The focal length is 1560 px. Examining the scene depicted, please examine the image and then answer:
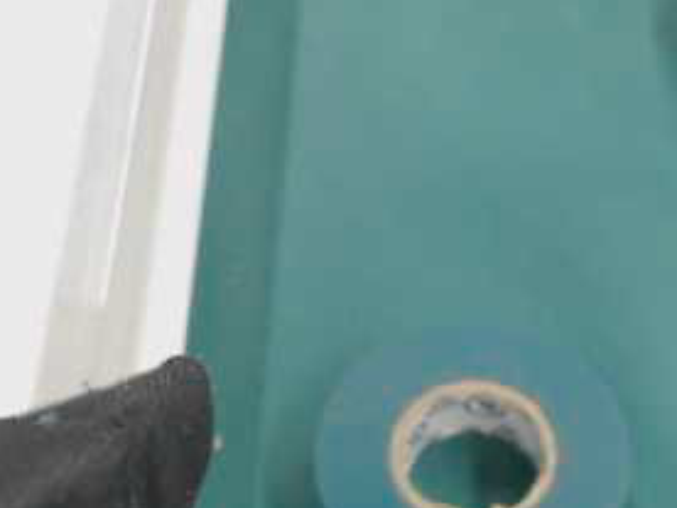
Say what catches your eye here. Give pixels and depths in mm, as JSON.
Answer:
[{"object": "teal roll", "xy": [474, 474], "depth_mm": 371}]

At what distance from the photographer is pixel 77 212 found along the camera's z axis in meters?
0.418

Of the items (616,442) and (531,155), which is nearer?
(616,442)

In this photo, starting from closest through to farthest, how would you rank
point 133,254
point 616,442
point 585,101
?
point 616,442 → point 133,254 → point 585,101

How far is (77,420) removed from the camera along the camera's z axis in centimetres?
14.3

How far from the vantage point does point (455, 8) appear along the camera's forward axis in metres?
0.461

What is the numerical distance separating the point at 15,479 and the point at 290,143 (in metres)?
0.310

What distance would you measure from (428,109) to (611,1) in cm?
6.8

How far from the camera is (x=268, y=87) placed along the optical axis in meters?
0.445

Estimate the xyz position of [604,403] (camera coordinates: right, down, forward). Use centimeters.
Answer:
(6.1, 3.4, 36.1)

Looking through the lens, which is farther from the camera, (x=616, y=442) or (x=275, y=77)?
(x=275, y=77)

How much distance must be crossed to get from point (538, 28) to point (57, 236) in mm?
148

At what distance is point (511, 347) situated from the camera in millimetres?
372

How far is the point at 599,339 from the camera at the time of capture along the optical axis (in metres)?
0.393

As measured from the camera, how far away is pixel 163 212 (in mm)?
365

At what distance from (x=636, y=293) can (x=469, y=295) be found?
4.3 centimetres

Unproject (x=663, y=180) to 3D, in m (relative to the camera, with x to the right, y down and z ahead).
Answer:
(0.087, -0.020, 0.422)

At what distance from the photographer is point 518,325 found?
1.299 ft
